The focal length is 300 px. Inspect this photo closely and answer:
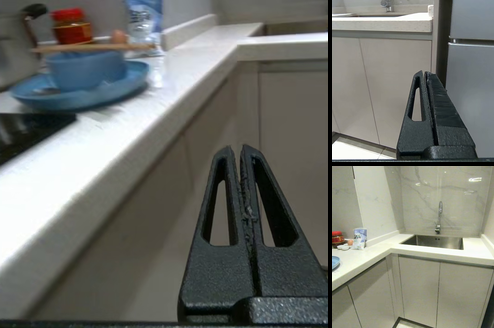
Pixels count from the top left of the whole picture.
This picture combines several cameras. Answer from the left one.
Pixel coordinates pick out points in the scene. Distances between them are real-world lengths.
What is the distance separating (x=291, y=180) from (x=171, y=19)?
562 mm

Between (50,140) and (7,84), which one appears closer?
(50,140)

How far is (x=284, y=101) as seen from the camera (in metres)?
0.742

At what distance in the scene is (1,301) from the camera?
196mm

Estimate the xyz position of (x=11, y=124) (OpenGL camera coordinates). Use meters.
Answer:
(-0.184, 0.048, -0.393)

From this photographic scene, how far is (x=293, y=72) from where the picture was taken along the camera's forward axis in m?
0.697

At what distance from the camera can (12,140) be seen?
356 mm

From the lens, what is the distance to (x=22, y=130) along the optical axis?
375 millimetres

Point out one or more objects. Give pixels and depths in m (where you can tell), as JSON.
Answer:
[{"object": "wooden chopsticks", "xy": [93, 47]}, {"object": "blue bowl", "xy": [85, 69], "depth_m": 0.417}]

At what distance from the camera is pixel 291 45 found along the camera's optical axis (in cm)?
65.9

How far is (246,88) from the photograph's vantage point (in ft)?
2.530

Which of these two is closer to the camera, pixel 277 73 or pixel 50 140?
pixel 50 140

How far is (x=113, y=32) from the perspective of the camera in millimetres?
775

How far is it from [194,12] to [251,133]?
1.335 ft

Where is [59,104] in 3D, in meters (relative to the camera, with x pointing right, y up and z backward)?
(-0.133, 0.076, -0.407)

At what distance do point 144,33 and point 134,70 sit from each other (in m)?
0.265

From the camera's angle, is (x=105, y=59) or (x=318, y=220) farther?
(x=318, y=220)

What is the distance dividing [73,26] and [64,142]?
49.6 centimetres
